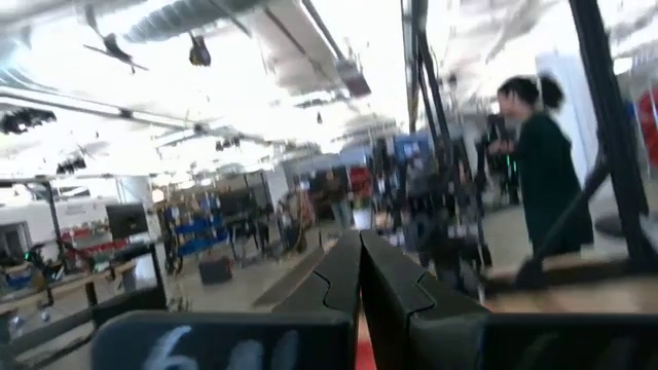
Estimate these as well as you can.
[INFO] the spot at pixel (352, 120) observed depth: 5.54 meters
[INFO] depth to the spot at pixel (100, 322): 3.08 meters
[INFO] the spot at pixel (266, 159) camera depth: 5.53 meters
